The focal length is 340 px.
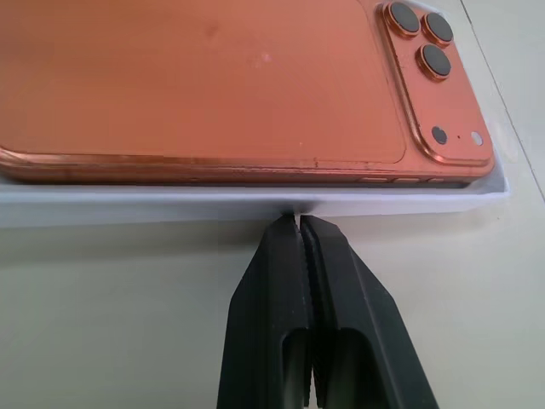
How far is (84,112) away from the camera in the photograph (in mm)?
69

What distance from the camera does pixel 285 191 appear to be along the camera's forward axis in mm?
89

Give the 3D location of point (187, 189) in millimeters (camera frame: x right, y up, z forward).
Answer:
(-19, 3, 80)

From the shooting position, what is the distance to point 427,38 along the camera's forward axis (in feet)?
0.429

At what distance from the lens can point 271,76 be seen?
0.093 metres

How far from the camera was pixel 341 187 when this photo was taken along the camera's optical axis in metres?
0.099

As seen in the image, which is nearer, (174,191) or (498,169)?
(174,191)

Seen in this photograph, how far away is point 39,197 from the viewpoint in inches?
2.70

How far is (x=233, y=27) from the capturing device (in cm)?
9.6

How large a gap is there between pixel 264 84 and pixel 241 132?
18mm

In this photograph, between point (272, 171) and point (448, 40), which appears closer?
point (272, 171)

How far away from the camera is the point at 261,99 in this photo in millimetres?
88

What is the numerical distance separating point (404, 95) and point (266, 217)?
0.212 ft

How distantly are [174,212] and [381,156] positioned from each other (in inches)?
2.43

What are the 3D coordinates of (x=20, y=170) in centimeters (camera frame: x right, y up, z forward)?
(-4.9, 0.7, 6.6)

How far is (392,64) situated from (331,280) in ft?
0.298

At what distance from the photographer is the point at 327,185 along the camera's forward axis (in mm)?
96

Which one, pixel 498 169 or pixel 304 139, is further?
pixel 498 169

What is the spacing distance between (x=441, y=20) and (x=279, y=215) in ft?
0.366

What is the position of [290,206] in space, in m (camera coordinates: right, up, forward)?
(0.006, -0.001, 0.095)

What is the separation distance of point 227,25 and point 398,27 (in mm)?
68
